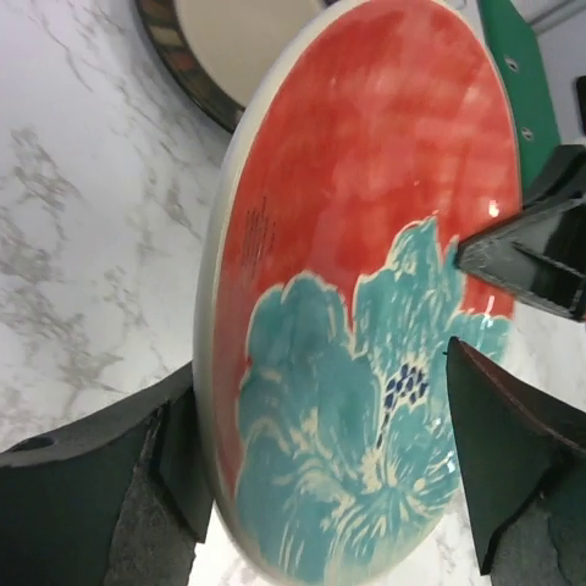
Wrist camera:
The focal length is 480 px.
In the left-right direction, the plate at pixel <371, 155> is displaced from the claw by 1 centimetre right.
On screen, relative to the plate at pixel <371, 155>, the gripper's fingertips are lower.
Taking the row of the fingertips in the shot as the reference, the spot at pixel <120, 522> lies below it.
